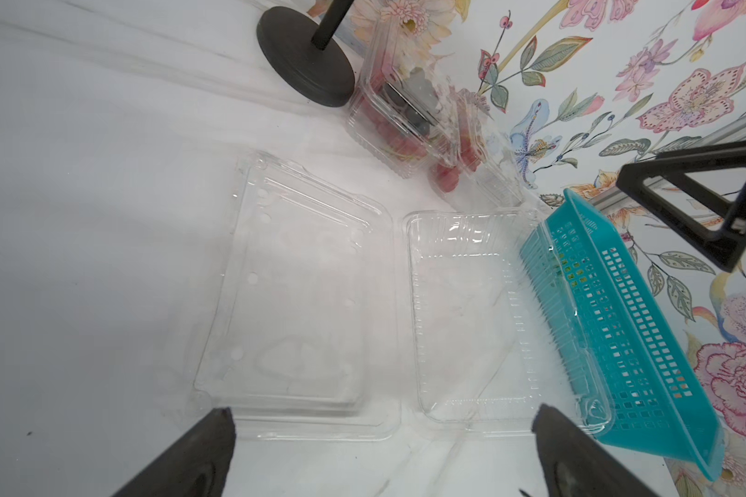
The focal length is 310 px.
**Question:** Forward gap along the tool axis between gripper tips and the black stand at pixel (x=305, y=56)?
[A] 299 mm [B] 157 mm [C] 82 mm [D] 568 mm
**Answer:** [A]

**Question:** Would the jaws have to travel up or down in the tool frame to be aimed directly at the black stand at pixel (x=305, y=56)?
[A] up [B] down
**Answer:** [A]

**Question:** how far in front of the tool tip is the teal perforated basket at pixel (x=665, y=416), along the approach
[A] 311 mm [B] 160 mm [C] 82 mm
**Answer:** [B]

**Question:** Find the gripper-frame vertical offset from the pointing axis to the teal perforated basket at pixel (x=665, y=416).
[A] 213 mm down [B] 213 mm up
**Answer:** [A]

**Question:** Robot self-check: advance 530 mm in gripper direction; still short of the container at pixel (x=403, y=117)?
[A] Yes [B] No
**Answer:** [B]

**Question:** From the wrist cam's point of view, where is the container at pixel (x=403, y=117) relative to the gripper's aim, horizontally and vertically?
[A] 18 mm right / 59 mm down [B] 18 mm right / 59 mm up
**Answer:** [B]

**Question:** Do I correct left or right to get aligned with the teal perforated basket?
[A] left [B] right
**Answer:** [B]

